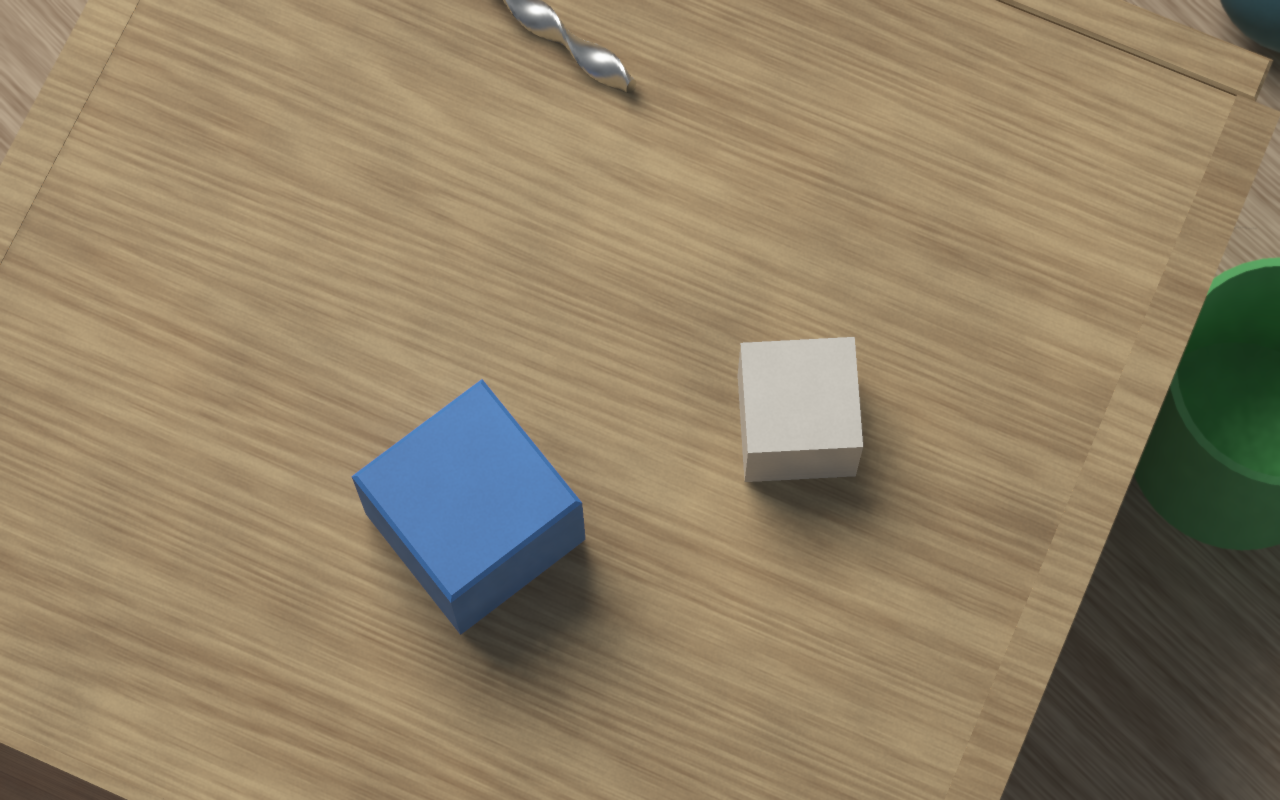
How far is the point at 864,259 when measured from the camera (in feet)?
2.757

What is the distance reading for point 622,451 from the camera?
2.707ft

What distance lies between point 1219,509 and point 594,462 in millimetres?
324

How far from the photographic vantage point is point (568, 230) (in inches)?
33.19

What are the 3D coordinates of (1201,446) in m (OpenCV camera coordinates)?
(0.190, 0.016, 1.023)

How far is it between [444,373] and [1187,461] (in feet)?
1.066

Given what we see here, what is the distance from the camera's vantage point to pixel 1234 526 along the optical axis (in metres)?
1.078

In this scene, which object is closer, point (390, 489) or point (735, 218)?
point (390, 489)

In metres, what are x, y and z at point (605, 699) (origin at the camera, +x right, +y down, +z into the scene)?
(-0.009, 0.080, 0.806)

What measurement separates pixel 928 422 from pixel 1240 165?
11.6cm

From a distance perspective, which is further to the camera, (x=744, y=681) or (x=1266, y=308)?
(x=1266, y=308)

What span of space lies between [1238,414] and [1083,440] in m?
0.310

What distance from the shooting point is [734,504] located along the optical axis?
82.1 centimetres

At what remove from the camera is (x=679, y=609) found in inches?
32.00

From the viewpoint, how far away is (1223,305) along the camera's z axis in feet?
3.528

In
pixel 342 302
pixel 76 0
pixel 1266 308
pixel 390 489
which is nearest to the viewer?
pixel 390 489

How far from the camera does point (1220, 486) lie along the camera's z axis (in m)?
1.042

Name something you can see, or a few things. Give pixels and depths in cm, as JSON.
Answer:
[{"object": "cube", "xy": [799, 409], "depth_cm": 79.7}]
